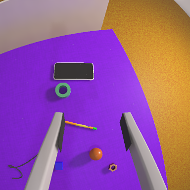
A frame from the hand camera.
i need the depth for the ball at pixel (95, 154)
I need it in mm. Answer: 340 mm
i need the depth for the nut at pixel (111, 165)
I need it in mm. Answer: 363 mm
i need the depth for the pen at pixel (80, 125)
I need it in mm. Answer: 391 mm
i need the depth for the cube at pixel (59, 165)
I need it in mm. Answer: 326 mm
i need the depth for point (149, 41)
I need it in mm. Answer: 1767 mm
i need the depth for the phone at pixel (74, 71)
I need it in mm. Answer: 440 mm
